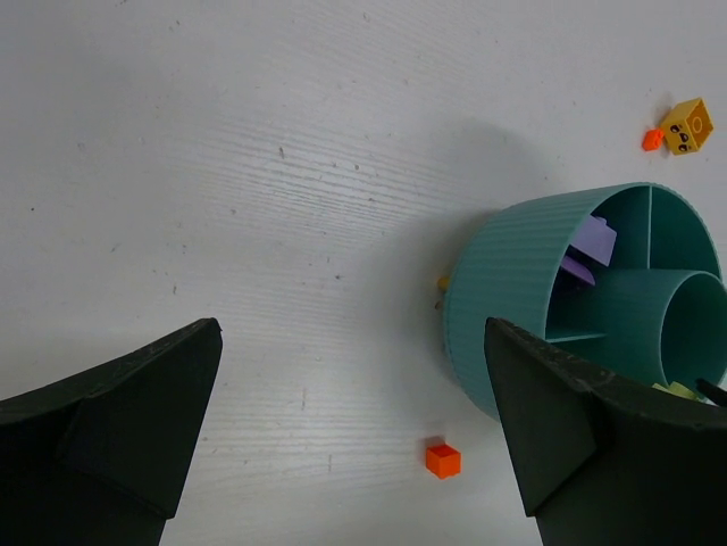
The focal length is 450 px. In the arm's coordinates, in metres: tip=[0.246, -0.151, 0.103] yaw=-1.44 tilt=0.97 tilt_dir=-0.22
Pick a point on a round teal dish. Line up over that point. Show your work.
Round teal dish: pixel (506, 270)
Spot straight below the gripper: (275, 310)
Error right in the image ≈ 0.091 m
Error up in the image ≈ 0.020 m
Image right, in the arm's axes = (cos(yaw), sin(yaw)) = (cos(-1.44), sin(-1.44)) = (0.130, -0.991)
Image up, in the arm's axes = (-sin(yaw), cos(yaw)) = (0.991, 0.130)
Move = error right × image right + error up × image up = 0.091 × (0.130, -0.991) + 0.020 × (0.991, 0.130) = (0.032, -0.088) m
Target = tip + move = (0.246, -0.151) + (0.032, -0.088) = (0.278, -0.239) m
Length of the move = √(0.032² + (-0.088)²) = 0.094 m
Lined up before the move (within 0.02 m)? 0.094 ≥ 0.02, so no
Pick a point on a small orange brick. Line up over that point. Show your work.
Small orange brick: pixel (443, 457)
Spot straight below the gripper: (275, 310)
Error right in the image ≈ 0.101 m
Error up in the image ≈ -0.093 m
Image right, in the arm's axes = (cos(yaw), sin(yaw)) = (cos(-1.44), sin(-1.44)) = (0.130, -0.991)
Image up, in the arm's axes = (-sin(yaw), cos(yaw)) = (0.991, 0.130)
Move = error right × image right + error up × image up = 0.101 × (0.130, -0.991) + (-0.093) × (0.991, 0.130) = (-0.079, -0.112) m
Target = tip + move = (0.246, -0.151) + (-0.079, -0.112) = (0.167, -0.263) m
Length of the move = √((-0.079)² + (-0.112)²) = 0.137 m
Lined up before the move (within 0.02 m)? 0.137 ≥ 0.02, so no
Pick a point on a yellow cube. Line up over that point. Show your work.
Yellow cube: pixel (687, 127)
Spot straight below the gripper: (275, 310)
Error right in the image ≈ 0.329 m
Error up in the image ≈ 0.135 m
Image right, in the arm's axes = (cos(yaw), sin(yaw)) = (cos(-1.44), sin(-1.44)) = (0.130, -0.991)
Image up, in the arm's axes = (-sin(yaw), cos(yaw)) = (0.991, 0.130)
Move = error right × image right + error up × image up = 0.329 × (0.130, -0.991) + 0.135 × (0.991, 0.130) = (0.177, -0.308) m
Target = tip + move = (0.246, -0.151) + (0.177, -0.308) = (0.423, -0.459) m
Length of the move = √(0.177² + (-0.308)²) = 0.355 m
Lined up before the move (within 0.02 m)? 0.355 ≥ 0.02, so no
